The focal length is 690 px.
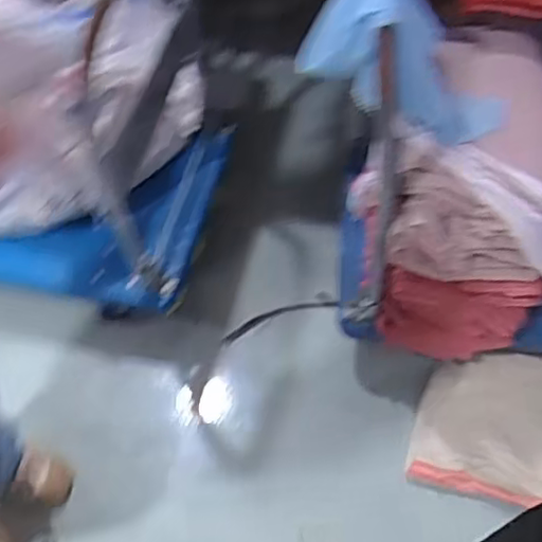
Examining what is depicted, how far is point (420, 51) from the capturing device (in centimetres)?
113.8

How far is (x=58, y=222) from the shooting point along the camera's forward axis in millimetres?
1504

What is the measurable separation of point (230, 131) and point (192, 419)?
2.327 feet

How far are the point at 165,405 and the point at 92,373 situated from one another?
18.1 cm

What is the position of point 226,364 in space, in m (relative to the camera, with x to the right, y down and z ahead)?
(-0.103, 0.216, 1.618)

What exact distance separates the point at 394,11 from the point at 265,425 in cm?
94.2

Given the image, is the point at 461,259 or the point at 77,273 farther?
the point at 77,273

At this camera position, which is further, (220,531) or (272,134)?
(272,134)

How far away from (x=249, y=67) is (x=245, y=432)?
1.121 metres

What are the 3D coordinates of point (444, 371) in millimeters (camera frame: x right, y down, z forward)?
(386, 222, 1539)

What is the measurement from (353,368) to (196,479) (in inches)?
16.55

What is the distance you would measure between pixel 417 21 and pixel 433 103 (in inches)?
6.36

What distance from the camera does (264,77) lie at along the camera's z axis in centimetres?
210.4

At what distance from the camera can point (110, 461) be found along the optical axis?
1.511 m

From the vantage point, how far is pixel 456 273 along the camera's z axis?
1230 millimetres

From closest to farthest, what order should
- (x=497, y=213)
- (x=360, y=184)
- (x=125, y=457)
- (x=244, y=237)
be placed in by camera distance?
(x=497, y=213) < (x=360, y=184) < (x=125, y=457) < (x=244, y=237)

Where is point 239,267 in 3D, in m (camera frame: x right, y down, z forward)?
(-0.077, -0.010, 1.716)

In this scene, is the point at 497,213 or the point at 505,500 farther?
the point at 505,500

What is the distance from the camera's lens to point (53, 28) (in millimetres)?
1556

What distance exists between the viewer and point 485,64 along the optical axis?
133.2cm

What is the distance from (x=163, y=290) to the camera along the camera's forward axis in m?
1.517

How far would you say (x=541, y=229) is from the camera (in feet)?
3.742

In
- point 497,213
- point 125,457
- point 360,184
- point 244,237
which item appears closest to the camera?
point 497,213
